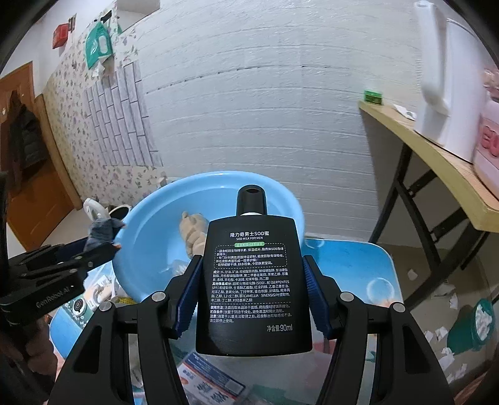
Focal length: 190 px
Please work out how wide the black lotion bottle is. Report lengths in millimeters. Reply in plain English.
To grasp the black lotion bottle, the gripper must open about 56 millimetres.
